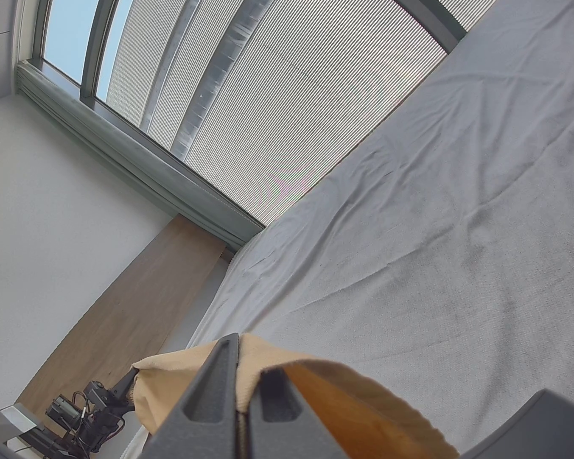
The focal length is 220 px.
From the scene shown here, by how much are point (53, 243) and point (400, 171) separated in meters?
1.506

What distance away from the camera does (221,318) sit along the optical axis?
0.810m

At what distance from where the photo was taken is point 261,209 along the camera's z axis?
1355 millimetres

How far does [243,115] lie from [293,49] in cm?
40.5

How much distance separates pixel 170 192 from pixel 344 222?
107.9 cm

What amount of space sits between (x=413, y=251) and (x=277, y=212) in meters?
1.049

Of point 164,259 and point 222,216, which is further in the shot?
point 222,216

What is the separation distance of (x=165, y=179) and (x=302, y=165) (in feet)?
2.608

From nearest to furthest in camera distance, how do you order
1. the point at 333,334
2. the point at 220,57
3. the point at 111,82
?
the point at 333,334
the point at 220,57
the point at 111,82

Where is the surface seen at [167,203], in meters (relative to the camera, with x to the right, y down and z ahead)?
(-0.761, -0.168, 1.268)

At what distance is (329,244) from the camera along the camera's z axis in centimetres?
56.2

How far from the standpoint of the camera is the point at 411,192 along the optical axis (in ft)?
1.379

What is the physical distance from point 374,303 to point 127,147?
4.718 ft

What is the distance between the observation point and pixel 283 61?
2.797ft

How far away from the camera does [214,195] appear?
1304mm

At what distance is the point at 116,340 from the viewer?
72.7 centimetres

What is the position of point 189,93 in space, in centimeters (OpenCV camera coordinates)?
(-51.0, -75.5, 99.5)

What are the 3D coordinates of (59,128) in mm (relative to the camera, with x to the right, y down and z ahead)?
(-1711, -794, 1012)

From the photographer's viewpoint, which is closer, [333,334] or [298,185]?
[333,334]

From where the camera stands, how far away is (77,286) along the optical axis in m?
0.747

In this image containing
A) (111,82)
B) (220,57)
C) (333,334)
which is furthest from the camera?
(111,82)

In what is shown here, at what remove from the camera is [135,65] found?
2.985 ft
